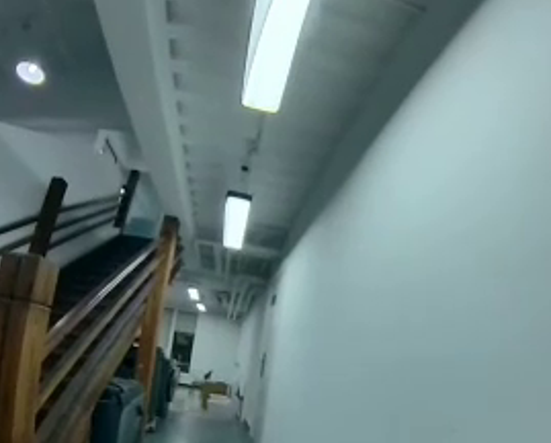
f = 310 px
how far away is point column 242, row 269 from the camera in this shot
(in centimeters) About 409.1cm from the camera.
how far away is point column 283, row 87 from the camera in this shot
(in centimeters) About 142.7cm from the camera.
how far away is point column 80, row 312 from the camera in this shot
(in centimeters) About 131.0cm from the camera.
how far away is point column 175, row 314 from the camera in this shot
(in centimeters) About 414.7cm from the camera.
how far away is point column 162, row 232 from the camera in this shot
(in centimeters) About 309.4cm from the camera.
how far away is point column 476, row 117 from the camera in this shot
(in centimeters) About 78.7cm from the camera.
